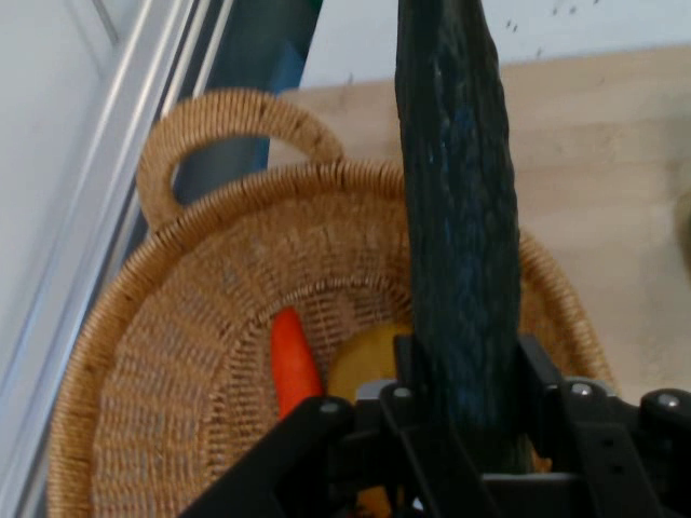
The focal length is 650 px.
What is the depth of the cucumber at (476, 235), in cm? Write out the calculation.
True span ≈ 2.6 cm
Endpoints: (409, 240), (518, 232)
Apparent span = √((518 - 409)² + (240 - 232)²) = 109 px
Distance from the camera = focal length · true span / apparent span = 650 · 2.6 / 109 = 15.5 cm
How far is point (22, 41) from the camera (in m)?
0.43
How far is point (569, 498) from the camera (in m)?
0.11
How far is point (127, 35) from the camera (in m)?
0.50
